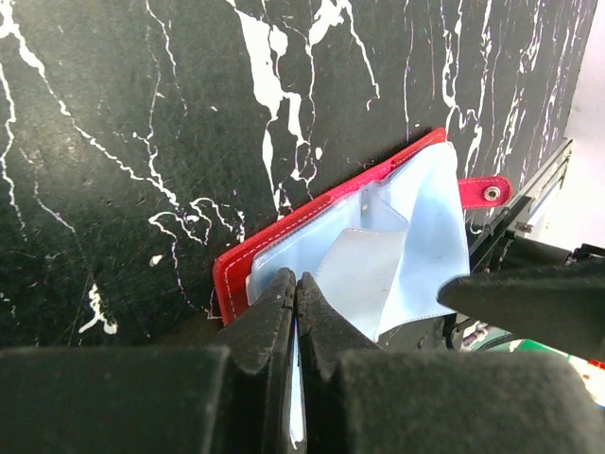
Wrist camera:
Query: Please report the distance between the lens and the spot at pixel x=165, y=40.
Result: about 0.097 m
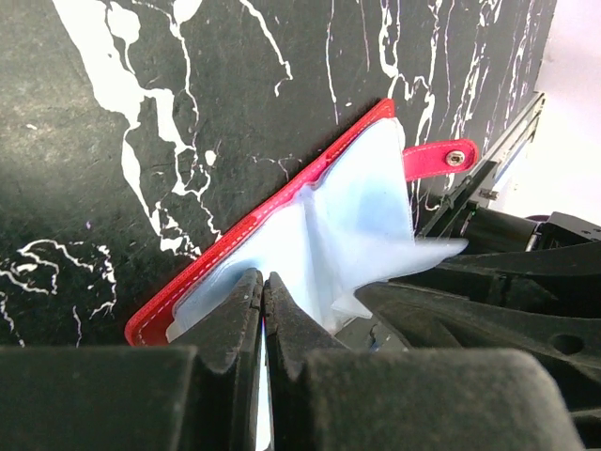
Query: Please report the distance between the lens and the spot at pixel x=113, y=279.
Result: about 0.106 m
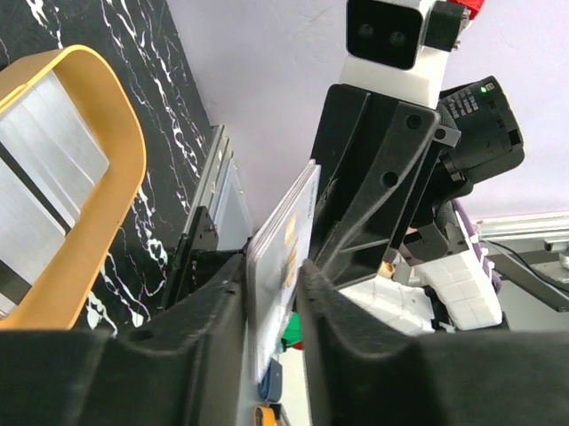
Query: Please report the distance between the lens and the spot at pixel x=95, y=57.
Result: about 0.246 m
